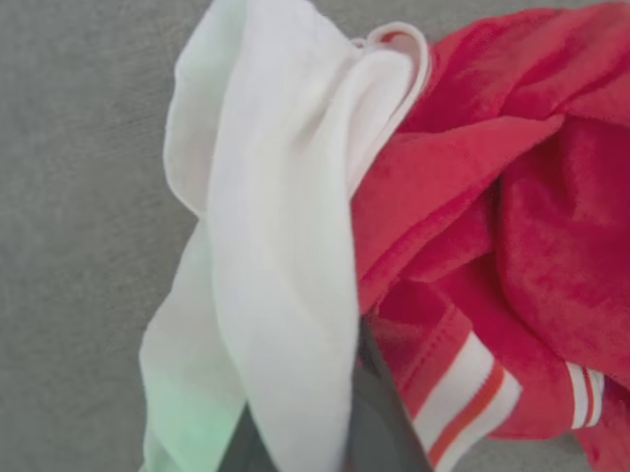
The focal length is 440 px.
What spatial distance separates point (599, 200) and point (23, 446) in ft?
0.81

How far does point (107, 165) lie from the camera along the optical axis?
200 mm

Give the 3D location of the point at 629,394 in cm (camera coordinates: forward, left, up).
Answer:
(16.6, -12.5, -6.3)

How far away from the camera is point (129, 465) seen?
0.18 meters

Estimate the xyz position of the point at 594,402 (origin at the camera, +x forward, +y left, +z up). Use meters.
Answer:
(0.159, -0.106, -0.063)

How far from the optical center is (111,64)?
0.678 ft

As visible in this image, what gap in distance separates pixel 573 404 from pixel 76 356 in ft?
0.66

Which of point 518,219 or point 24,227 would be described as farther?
point 24,227

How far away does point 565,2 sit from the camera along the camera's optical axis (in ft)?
0.76

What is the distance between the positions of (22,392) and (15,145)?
109 millimetres

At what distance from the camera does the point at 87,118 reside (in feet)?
0.67

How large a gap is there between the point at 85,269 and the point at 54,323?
0.085 ft

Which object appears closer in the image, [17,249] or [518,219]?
[518,219]

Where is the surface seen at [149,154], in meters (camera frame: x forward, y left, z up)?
(0.201, 0.075, 0.037)

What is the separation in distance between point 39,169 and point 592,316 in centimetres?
23.2

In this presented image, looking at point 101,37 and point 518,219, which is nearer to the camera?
point 518,219

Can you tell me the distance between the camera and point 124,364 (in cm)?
18.8

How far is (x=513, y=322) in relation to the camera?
15.8 centimetres

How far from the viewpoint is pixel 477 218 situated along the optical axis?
15.6cm

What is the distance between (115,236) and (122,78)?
7.5 centimetres

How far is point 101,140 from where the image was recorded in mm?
201
